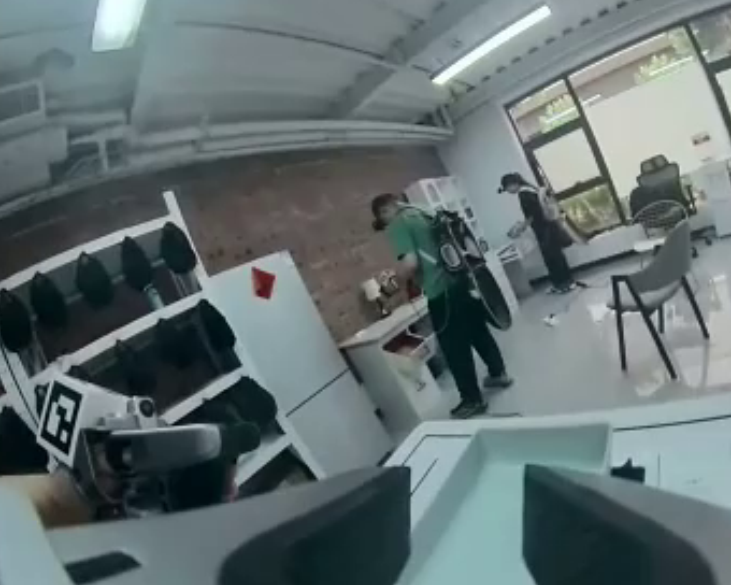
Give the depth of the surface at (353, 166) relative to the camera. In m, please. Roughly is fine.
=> about 3.60 metres
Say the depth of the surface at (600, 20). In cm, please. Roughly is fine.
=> about 248 centimetres
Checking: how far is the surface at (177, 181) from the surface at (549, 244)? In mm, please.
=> about 3508 millimetres
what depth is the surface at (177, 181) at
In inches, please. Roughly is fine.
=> about 96 inches
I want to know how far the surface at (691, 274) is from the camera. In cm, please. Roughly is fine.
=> about 186 centimetres
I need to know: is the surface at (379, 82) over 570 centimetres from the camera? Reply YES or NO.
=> NO
